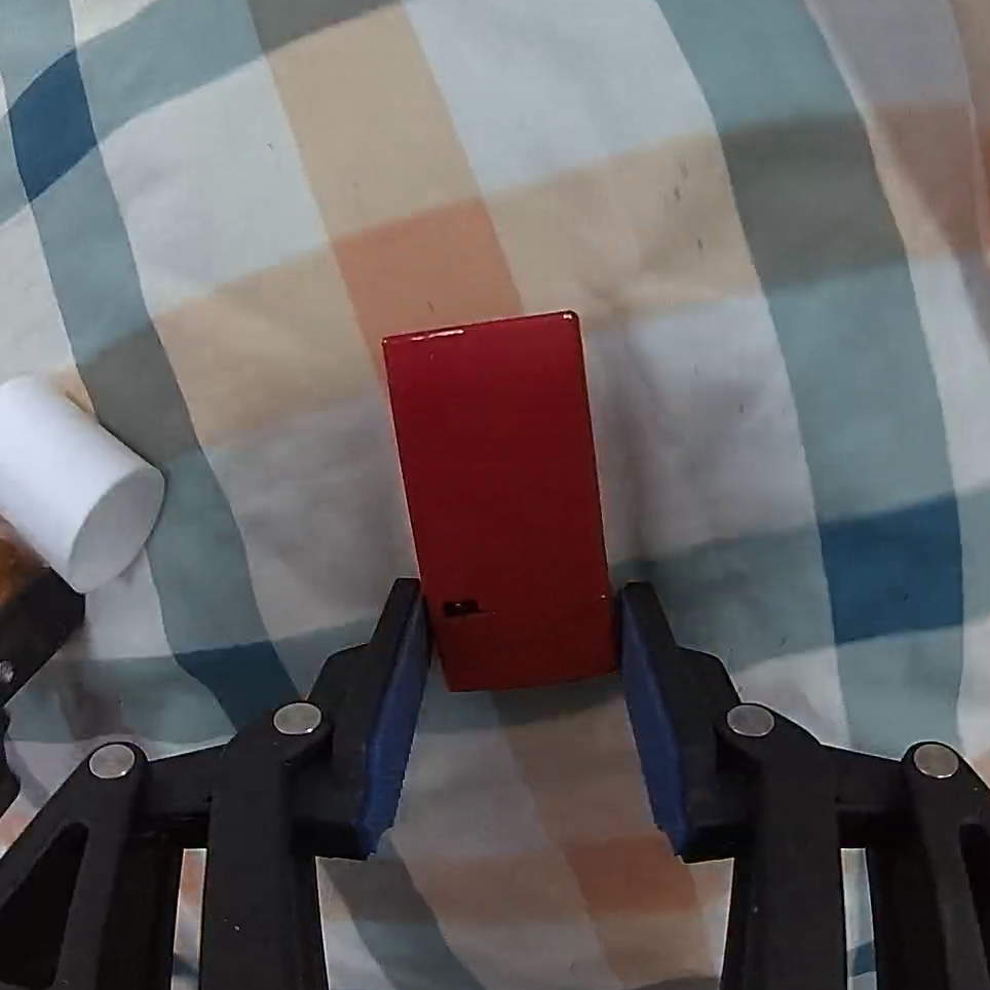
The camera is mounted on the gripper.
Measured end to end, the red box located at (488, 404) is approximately 6 centimeters.
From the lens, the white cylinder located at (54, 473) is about 10 centimeters away.
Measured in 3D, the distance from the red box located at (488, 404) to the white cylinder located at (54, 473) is 9 centimeters.
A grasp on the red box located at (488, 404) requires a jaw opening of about 3 centimeters.
